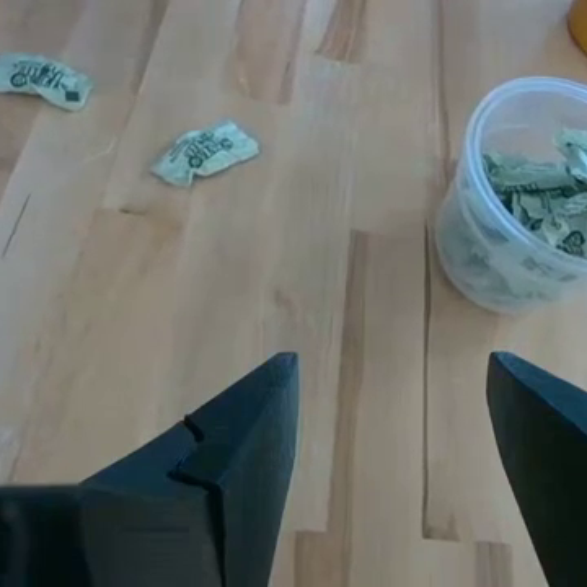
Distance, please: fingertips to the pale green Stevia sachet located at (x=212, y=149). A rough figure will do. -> Approximately 0.23 m
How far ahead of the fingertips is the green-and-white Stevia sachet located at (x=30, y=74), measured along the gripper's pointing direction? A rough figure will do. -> Approximately 0.21 m
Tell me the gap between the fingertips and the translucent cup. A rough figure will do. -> Approximately 0.15 m
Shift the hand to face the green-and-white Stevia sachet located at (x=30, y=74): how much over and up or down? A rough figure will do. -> 0.19 m to the left and 0.06 m up
